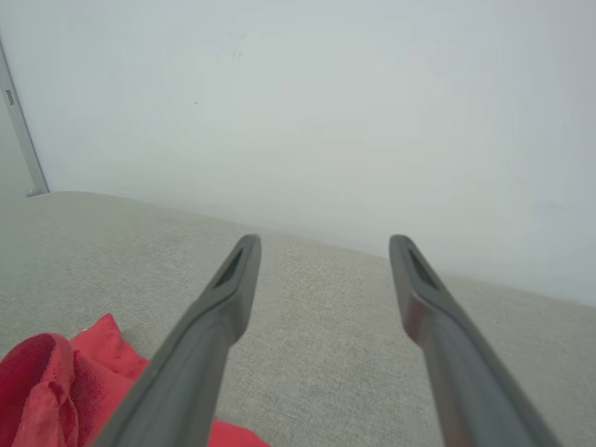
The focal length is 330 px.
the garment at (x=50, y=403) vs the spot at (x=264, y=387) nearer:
garment at (x=50, y=403)
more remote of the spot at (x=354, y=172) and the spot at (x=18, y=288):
spot at (x=354, y=172)
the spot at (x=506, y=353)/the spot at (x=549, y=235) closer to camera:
spot at (x=506, y=353)
